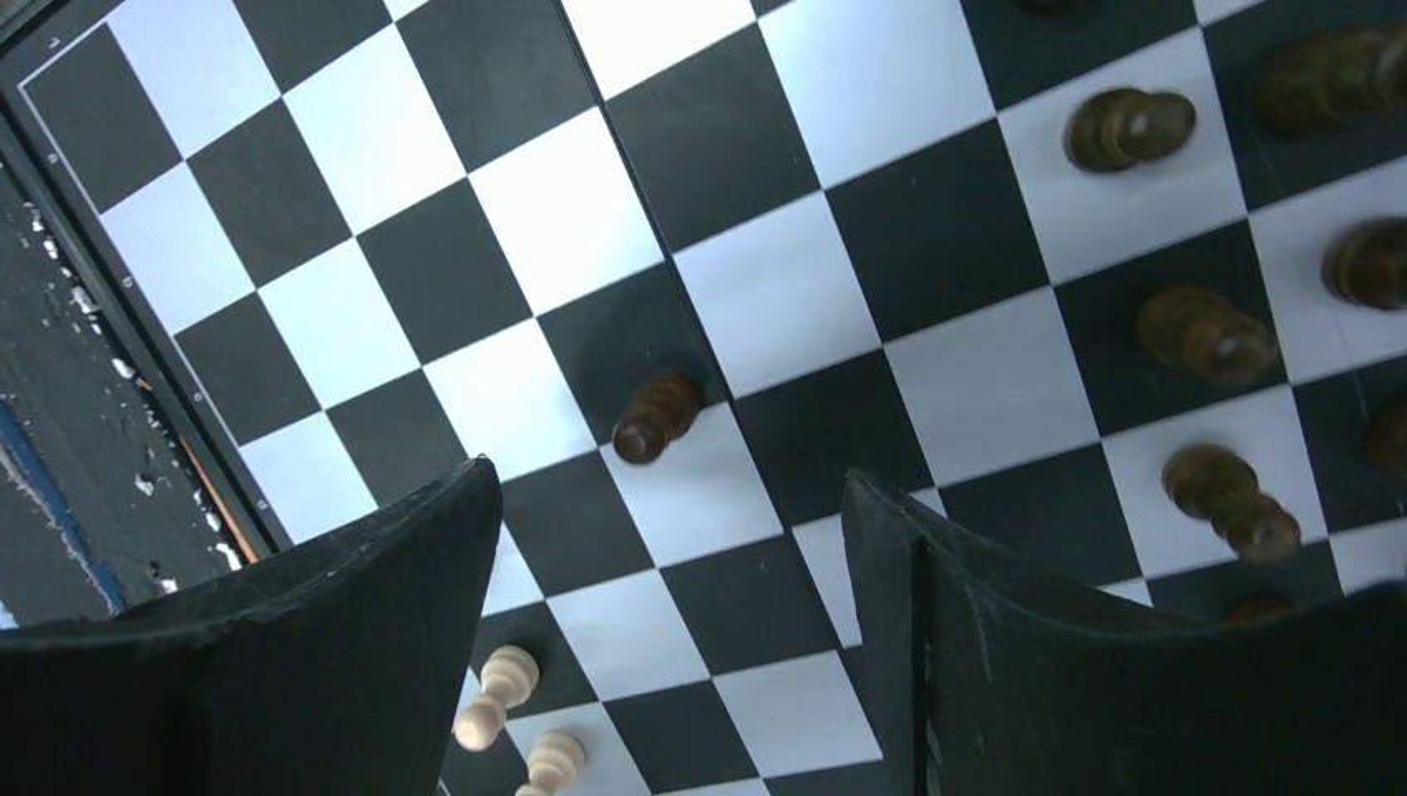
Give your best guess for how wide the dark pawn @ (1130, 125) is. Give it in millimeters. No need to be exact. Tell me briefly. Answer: Probably around 12 mm.
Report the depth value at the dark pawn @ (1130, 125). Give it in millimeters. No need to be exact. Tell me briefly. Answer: It's 111 mm away.
